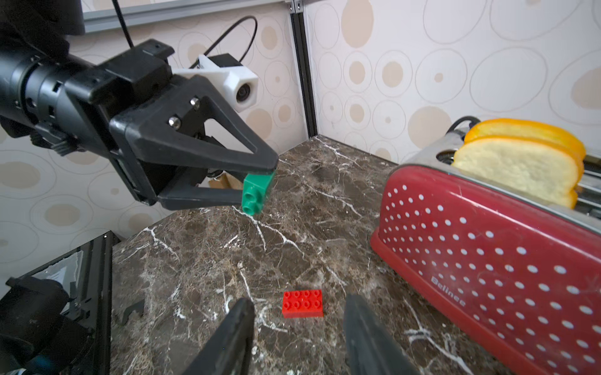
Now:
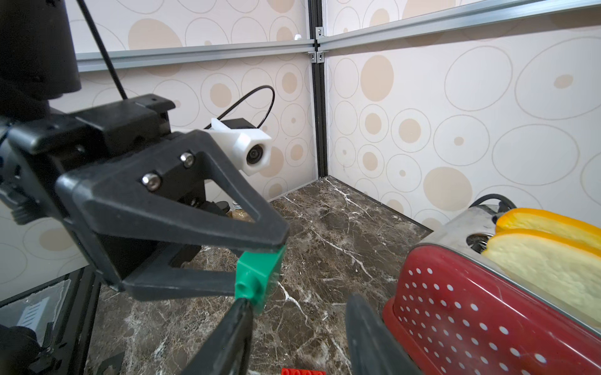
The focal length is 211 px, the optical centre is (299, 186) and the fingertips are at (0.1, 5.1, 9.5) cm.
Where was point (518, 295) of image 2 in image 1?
[474, 189]
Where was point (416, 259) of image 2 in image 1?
[393, 181]
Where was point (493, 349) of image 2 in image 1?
[455, 240]
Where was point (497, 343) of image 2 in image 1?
[458, 233]
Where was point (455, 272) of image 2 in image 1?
[424, 182]
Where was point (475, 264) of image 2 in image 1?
[441, 172]
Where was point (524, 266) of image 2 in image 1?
[483, 169]
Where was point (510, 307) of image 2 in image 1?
[467, 200]
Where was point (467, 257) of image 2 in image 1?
[435, 168]
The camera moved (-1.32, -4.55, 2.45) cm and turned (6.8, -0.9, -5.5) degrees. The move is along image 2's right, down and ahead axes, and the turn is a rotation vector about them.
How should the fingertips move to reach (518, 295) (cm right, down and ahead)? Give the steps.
Match in image 1: (474, 189)
Lens distortion: small, but non-square pixels can throw off triangulation
Depth ~ 18.6 cm
Right of the camera ~ 19.4 cm
Down from the camera ~ 9.1 cm
Offset = (right, down, depth) - fingertips = (19.4, 9.1, 18.6) - (0.1, 5.1, 9.5) = (19.3, 4.0, 9.1) cm
Between the fingers? no
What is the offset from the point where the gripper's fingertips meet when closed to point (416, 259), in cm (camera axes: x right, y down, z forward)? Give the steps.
Match in image 1: (393, 181)
Lens distortion: small, but non-square pixels can throw off triangulation
Depth ~ 26.5 cm
Right of the camera ~ 14.7 cm
Down from the camera ~ 8.6 cm
Offset = (right, down, depth) - fingertips = (14.7, 8.6, 26.5) - (0.1, 5.1, 9.5) = (14.6, 3.5, 17.0) cm
Between the fingers? no
